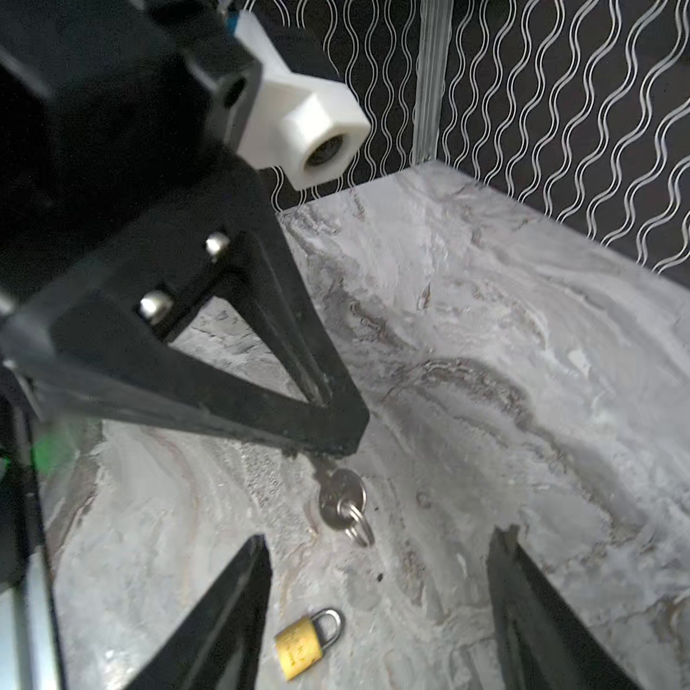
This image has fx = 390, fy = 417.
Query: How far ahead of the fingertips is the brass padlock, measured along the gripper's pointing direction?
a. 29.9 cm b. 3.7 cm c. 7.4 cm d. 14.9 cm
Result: c.
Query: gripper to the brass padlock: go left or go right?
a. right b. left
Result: b.
